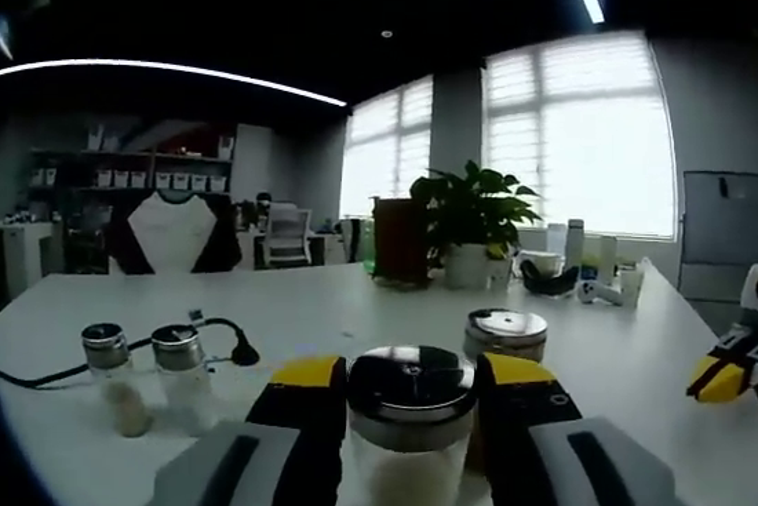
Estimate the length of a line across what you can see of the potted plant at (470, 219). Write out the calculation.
Physical size ~ 34.3 cm
Opposite edges: (425, 178), (511, 256)
Size in the image = sqrt((511 - 425)**2 + (256 - 178)**2) = 116 px
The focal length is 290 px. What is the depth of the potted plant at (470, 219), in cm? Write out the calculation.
Distance = focal length * physical size / size in the image = 290 * 34.3 / 116 = 85.8 cm
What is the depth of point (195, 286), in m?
0.57
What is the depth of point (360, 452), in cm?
9.2
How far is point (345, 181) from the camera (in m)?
4.24
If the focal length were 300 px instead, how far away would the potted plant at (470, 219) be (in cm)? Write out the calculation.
Distance = focal length * physical size / size in the image = 300 * 34.3 / 116 = 88.7 cm
